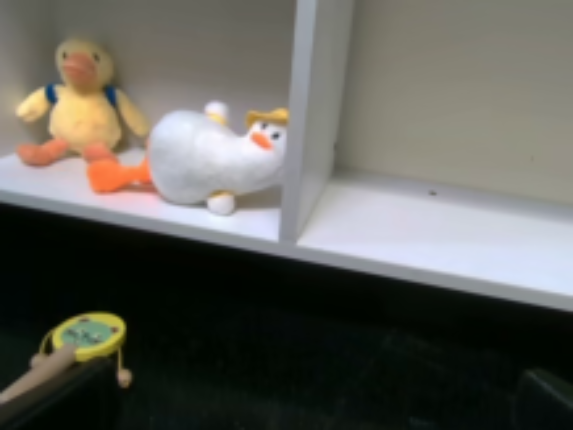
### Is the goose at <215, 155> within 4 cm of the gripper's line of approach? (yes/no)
no

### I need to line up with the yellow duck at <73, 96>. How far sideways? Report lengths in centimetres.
left by 25.9 cm

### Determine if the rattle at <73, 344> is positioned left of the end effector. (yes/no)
yes

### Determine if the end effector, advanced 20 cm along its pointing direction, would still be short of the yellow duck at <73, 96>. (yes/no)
yes

